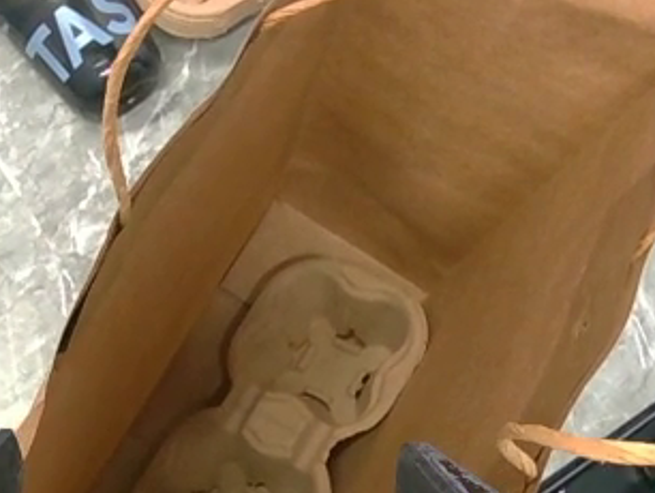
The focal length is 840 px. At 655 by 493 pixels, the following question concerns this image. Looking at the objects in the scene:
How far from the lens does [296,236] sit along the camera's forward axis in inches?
21.89

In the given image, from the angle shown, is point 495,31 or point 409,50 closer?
point 495,31

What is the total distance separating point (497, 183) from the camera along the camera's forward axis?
1.385 ft

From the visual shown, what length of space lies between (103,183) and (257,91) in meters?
0.262

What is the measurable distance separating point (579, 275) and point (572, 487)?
1.015ft

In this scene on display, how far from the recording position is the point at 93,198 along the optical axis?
1.754ft

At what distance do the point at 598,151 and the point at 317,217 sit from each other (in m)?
0.240

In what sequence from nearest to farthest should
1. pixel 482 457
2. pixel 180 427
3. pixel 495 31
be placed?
pixel 482 457
pixel 495 31
pixel 180 427

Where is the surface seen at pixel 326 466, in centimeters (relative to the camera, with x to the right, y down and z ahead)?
(0.0, 12.6, 47.3)

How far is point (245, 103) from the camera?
0.299 metres

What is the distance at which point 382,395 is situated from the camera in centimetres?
48.1

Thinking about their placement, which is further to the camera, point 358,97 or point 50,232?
point 50,232

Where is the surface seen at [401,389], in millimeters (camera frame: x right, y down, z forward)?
(42, 81, 479)

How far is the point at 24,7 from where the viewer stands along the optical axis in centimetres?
49.4

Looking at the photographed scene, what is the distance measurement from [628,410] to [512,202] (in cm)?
23.3

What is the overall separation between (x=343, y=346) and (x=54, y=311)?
0.180 m

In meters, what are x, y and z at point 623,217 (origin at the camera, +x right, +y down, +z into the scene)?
(0.093, -0.008, 0.279)

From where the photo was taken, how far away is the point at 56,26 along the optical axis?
1.613 feet

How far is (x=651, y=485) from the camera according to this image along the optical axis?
0.563 meters

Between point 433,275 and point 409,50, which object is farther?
point 433,275

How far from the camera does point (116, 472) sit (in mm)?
466

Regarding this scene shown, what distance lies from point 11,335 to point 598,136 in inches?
13.50

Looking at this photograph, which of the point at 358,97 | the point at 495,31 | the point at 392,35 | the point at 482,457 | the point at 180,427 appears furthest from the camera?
the point at 180,427
